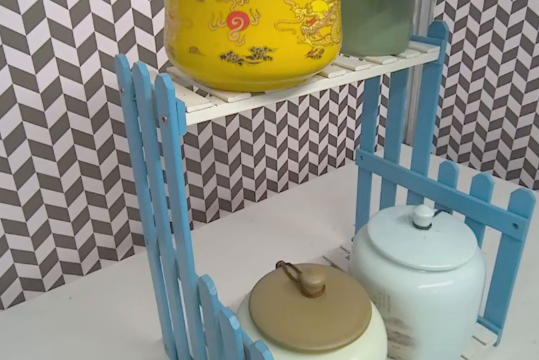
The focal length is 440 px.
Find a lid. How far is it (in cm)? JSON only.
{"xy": [307, 304], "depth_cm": 36.0}
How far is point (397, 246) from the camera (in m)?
0.400
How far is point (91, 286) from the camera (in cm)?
57.6
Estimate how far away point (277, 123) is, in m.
0.762
